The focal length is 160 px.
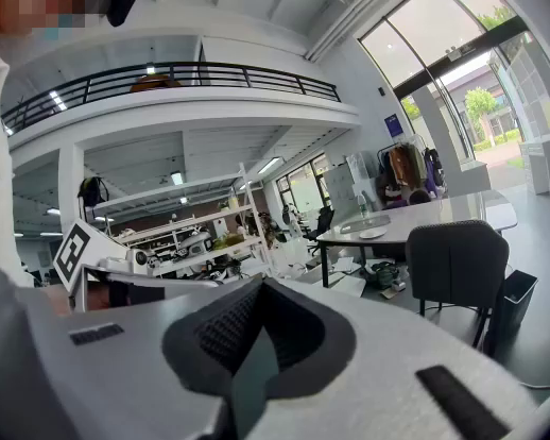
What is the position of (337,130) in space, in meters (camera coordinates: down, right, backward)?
(-2.435, 1.766, -3.866)

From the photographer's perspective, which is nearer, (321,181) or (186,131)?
(186,131)

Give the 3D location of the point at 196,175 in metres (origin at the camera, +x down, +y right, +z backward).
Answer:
(-1.255, -2.287, -4.225)

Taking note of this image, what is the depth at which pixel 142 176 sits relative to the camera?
2.918 metres

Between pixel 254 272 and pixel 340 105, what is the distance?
3729mm

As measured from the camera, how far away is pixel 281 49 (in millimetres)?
2759

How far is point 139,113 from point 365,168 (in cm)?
426.0

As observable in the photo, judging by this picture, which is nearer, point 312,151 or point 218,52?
point 218,52

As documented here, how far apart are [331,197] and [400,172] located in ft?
6.443

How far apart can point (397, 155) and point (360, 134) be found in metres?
1.250

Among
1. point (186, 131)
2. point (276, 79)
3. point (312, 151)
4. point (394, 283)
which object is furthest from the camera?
point (312, 151)

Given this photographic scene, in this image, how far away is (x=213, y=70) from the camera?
6.242 feet

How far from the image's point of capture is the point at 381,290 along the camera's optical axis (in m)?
1.334

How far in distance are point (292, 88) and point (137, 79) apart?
2.945 m

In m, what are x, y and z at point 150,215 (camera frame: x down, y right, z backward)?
(-0.052, -4.546, -4.901)

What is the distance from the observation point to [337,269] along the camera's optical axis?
2035mm

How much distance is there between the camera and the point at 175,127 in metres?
1.566

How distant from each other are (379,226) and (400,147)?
2.927m

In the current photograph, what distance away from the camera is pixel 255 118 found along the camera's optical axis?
2.017 m

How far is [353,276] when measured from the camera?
1.745m

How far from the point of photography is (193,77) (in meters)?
1.814

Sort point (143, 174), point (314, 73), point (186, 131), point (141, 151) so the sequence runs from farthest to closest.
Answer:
1. point (314, 73)
2. point (143, 174)
3. point (141, 151)
4. point (186, 131)
